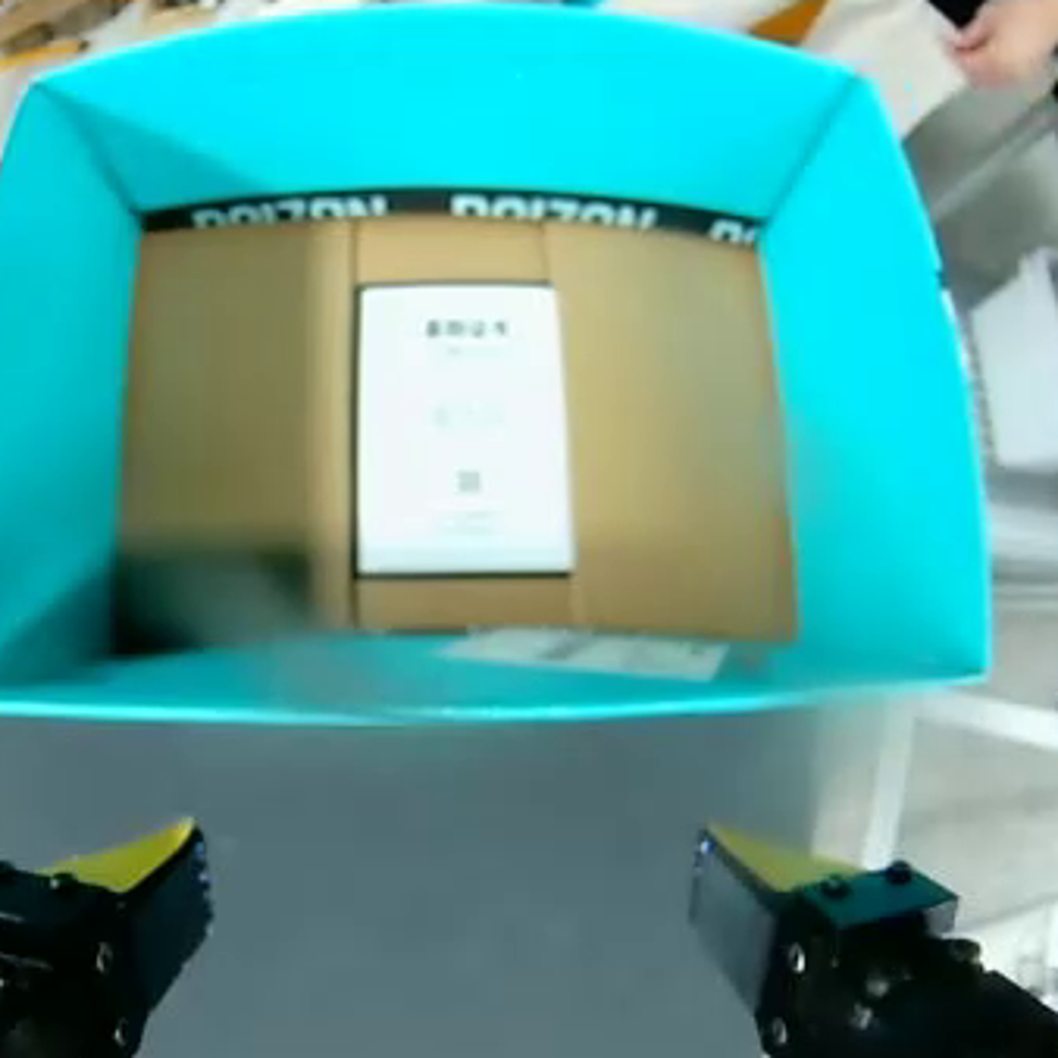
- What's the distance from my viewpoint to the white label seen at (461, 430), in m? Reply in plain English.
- The distance between the lens and the white label seen at (461, 430) is 0.345 m.
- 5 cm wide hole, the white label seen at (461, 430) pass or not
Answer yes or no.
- No.
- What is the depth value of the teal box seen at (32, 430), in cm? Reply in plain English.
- From the lens, the teal box seen at (32, 430) is about 24.9 cm away.
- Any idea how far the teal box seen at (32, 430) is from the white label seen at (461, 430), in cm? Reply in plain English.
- As the crow flies, the teal box seen at (32, 430) to the white label seen at (461, 430) is 21.7 cm.
